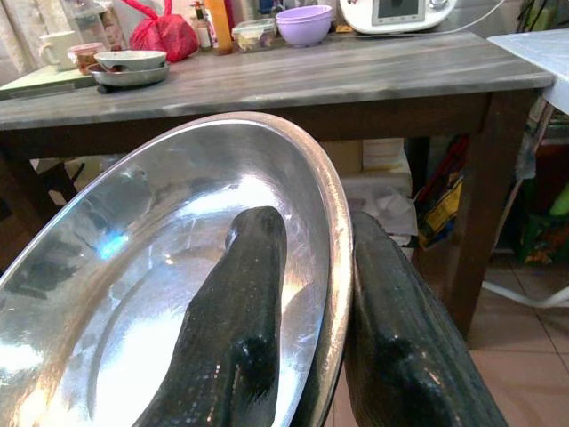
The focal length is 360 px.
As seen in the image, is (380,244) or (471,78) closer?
(380,244)

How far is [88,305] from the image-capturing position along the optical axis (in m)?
0.171

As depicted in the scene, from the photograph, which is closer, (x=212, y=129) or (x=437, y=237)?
(x=212, y=129)

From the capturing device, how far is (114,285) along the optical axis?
6.90 inches

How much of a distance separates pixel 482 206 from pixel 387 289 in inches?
27.75

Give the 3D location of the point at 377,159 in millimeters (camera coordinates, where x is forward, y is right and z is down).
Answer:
(1177, 301, -160)

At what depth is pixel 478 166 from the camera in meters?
0.634

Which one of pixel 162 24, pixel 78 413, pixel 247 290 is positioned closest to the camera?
pixel 247 290

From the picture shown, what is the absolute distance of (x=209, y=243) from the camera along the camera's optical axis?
0.165 meters

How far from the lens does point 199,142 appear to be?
163mm

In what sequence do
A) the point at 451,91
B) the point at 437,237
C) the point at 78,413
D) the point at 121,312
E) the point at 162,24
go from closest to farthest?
the point at 78,413 → the point at 121,312 → the point at 451,91 → the point at 162,24 → the point at 437,237

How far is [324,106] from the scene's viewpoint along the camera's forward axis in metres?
0.588

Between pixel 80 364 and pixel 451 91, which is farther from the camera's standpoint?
pixel 451 91

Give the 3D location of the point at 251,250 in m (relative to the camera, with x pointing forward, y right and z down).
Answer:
(0.074, -0.007, 0.009)

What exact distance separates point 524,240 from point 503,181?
0.535 metres

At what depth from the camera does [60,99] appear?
790 millimetres

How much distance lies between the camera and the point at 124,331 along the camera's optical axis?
0.156 m

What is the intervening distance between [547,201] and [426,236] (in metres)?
0.338

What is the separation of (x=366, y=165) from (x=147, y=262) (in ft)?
3.549

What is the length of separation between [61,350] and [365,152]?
109.4 centimetres

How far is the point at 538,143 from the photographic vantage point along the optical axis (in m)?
0.828

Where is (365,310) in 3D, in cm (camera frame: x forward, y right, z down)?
(6.4, 1.4, 1.8)

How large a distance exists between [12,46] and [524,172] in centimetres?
164.0
